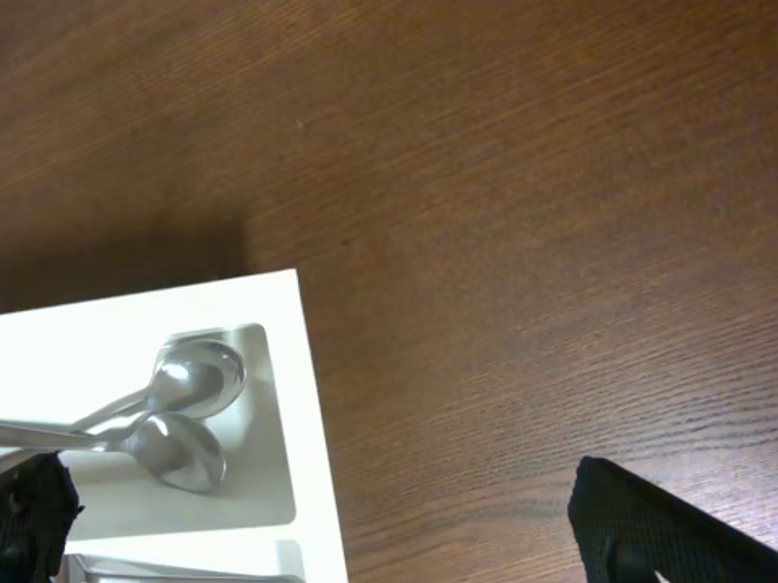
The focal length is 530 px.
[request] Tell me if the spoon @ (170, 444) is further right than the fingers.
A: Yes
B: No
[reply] B
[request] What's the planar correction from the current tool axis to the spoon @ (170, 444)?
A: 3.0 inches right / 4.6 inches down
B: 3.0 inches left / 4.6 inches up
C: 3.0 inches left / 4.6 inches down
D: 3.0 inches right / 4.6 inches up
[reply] C
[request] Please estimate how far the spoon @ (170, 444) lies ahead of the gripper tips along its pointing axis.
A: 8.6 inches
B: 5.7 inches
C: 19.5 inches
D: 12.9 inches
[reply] B
